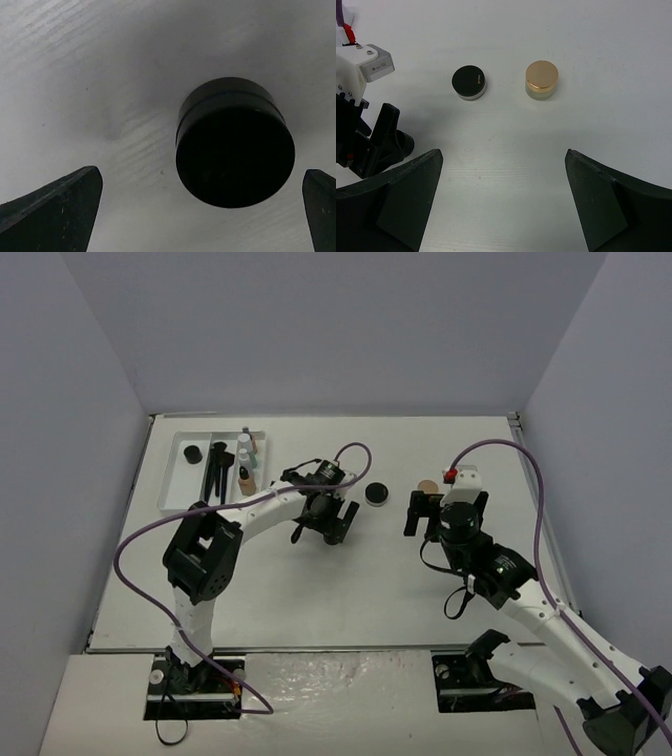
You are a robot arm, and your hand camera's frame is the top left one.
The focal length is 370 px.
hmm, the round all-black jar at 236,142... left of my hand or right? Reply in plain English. Right, as far as I can tell.
